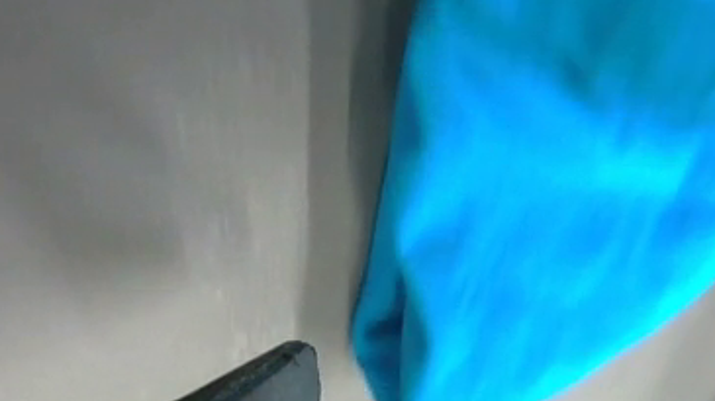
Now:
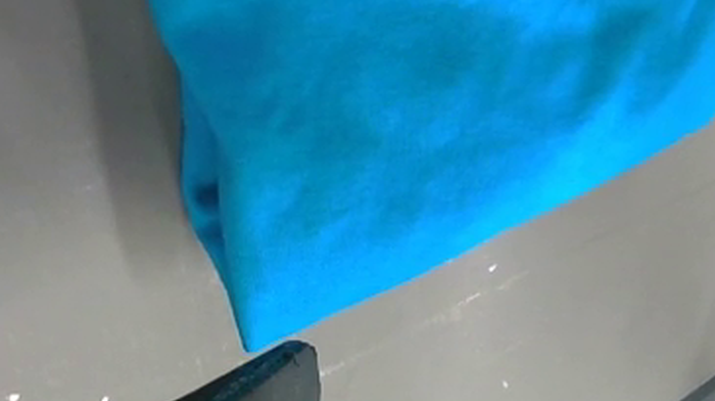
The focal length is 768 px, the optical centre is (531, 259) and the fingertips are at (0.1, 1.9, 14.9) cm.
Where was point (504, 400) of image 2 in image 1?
out of view
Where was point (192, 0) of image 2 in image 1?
[423, 208]
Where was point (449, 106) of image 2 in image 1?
[587, 271]
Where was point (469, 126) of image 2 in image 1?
[598, 284]
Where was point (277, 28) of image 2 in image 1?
[475, 222]
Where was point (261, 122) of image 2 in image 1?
[454, 299]
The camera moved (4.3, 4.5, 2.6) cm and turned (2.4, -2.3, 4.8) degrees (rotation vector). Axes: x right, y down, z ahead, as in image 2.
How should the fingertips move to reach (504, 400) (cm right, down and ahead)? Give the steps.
In image 1: out of view, so can't triangulate
Estimated depth ≈ 33.4 cm
Right of the camera = (x - centre x) × depth / focal length = (504 - 531) × 33.4 / 768 = -1.2 cm
Down from the camera = (y - centre y) × depth / focal length = (400 - 259) × 33.4 / 768 = 6.1 cm
From the fingertips = (right, down, depth) - fingertips = (-1.2, 6.1, 33.4) - (0.1, 1.9, 14.9) = (-1.3, 4.2, 18.5) cm
Between the fingers? no
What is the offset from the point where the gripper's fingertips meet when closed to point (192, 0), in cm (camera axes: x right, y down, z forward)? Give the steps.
In image 1: (423, 208)
Lens distortion: small
Corrected for the turn = (423, 208) rotated by (-2.4, 2.3, -4.8) degrees = (452, 248)
Disparity in x = 452 - 192 = 260 px
Pixels from centre = 452 - 531 = -79 px
Depth = (focal length × move right - pixels from centre × move ahead) / disparity = (768 × 4.3 - (-79) × 2.6) / 260 = (3302.4 - (-205.4)) / 260 = 3507.8 / 260 = 13.5 cm
Right of the camera = (x - centre x) × depth / focal length = (192 - 531) × 13.5 / 768 = -6.0 cm
Down from the camera = (y - centre y) × depth / focal length = (0 - 259) × 13.5 / 768 = -4.6 cm
From the fingertips = (right, down, depth) - fingertips = (-6.0, -4.6, 13.5) - (0.1, 1.9, 14.9) = (-6.1, -6.5, -1.4) cm
Between the fingers? no
